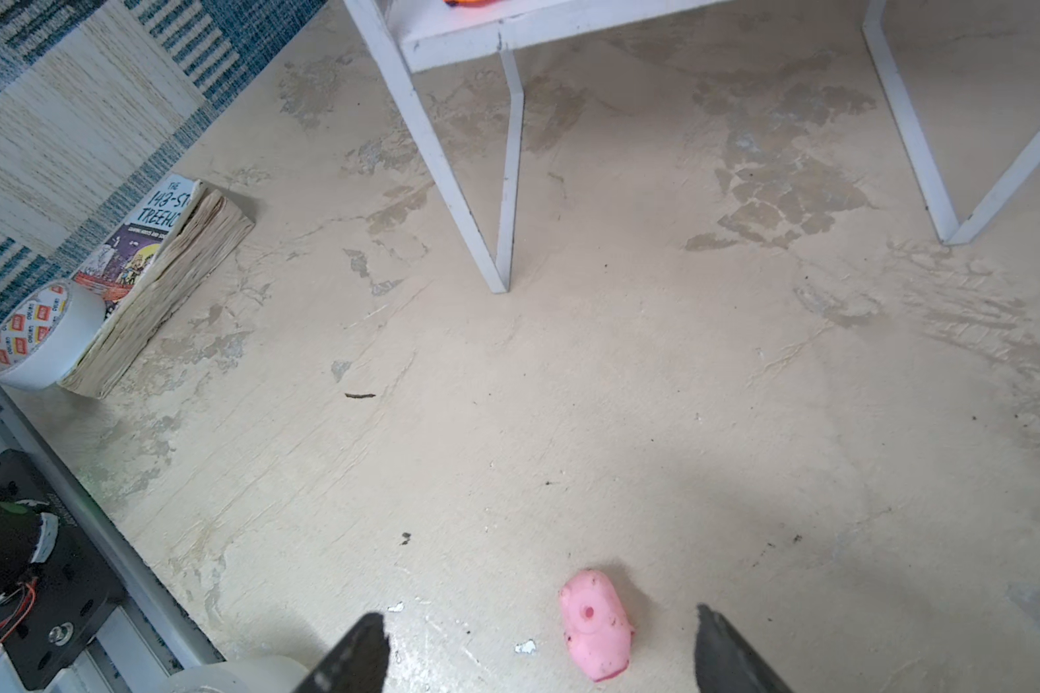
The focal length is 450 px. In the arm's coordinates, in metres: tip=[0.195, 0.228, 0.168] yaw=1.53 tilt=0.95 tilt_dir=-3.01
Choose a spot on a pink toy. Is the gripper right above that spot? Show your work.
Pink toy: at (594, 617)
Spot straight below the gripper: (600, 633)
Error right in the image ≈ -0.002 m
Error up in the image ≈ 0.007 m
Image right, in the arm's axes = (cos(yaw), sin(yaw)) = (cos(1.53), sin(1.53)) = (0.041, 0.999)
Image up, in the arm's axes = (-sin(yaw), cos(yaw)) = (-0.999, 0.041)
Move = error right * image right + error up * image up = -0.002 * (0.041, 0.999) + 0.007 * (-0.999, 0.041) = (-0.007, -0.002) m
Goal = tip + move = (0.195, 0.228) + (-0.007, -0.002) = (0.188, 0.226) m
Length of the move = sqrt((-0.007)^2 + (-0.002)^2) = 0.007 m
Lined up (within 0.02 m)? 0.007 < 0.02, so yes
